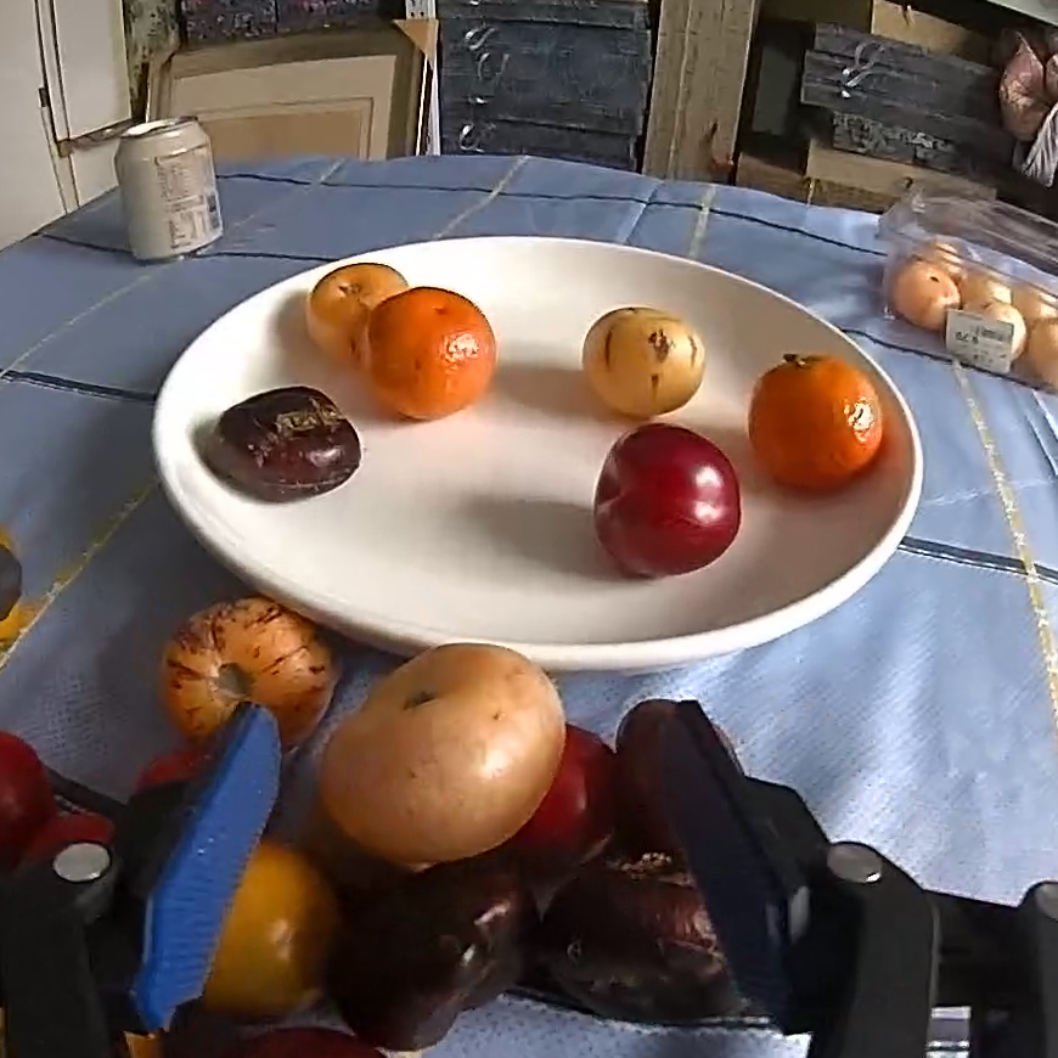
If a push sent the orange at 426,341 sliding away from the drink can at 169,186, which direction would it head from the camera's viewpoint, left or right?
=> right
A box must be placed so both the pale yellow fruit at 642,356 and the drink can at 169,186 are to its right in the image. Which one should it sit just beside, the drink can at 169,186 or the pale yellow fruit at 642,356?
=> the drink can
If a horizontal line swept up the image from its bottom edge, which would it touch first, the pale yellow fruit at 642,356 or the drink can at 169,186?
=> the pale yellow fruit
